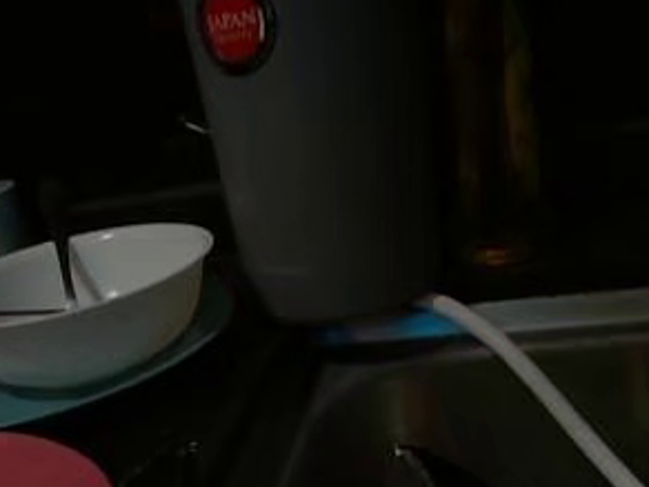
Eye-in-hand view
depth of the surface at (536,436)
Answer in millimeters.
about 500 millimeters

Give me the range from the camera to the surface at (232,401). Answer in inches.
about 16.4 inches

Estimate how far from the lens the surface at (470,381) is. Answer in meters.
about 0.498 meters

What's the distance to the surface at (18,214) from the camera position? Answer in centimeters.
about 62.5 centimeters

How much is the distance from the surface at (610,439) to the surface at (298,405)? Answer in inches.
about 6.9 inches

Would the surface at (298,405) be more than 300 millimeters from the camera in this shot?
yes

